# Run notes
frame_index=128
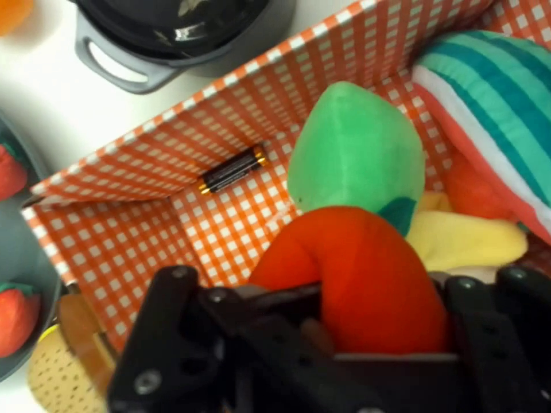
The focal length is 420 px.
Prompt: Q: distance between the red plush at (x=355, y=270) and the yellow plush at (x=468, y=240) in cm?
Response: They're about 12.0 centimetres apart.

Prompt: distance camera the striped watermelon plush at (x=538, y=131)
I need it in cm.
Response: About 18.5 centimetres from the camera.

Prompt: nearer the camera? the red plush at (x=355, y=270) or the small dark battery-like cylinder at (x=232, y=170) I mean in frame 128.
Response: The red plush sits closer.

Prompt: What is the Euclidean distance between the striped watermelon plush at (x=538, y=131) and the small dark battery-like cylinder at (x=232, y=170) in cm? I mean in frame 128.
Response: I'd say 16.5 centimetres.

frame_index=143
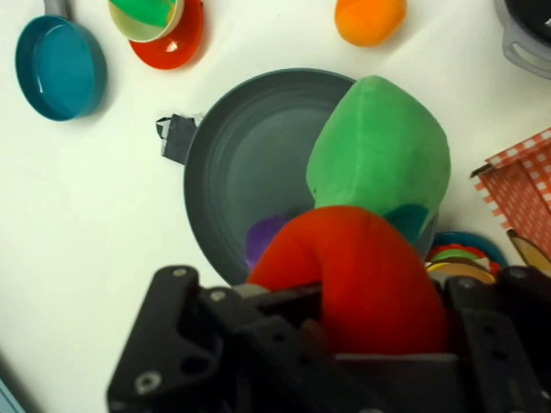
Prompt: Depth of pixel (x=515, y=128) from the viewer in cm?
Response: Maybe 36.1 centimetres.

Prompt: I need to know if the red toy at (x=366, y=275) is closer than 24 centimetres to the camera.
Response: Yes

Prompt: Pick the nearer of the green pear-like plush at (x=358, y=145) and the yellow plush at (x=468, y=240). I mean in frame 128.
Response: It's the green pear-like plush.

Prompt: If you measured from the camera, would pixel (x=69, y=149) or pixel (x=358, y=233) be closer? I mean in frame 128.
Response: Pixel (x=358, y=233), by the look of it.

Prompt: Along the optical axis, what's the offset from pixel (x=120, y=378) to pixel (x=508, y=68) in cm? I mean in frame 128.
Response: 10.6 centimetres.

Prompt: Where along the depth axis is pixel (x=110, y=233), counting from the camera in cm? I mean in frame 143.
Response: 54.1 centimetres.

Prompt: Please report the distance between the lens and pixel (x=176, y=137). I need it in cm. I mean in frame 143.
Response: About 46.1 centimetres from the camera.

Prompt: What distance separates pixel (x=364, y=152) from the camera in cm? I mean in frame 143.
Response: Maybe 17.7 centimetres.

